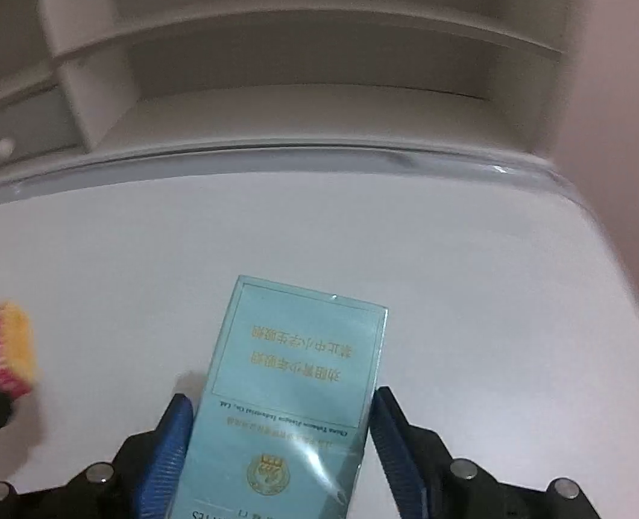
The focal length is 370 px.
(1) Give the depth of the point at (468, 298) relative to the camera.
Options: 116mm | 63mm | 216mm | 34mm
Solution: 216mm
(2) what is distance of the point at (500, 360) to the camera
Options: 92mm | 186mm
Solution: 186mm
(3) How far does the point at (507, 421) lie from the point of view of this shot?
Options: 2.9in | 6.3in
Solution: 6.3in
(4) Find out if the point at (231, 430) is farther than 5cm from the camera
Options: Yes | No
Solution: Yes
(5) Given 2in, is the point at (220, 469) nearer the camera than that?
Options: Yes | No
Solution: No
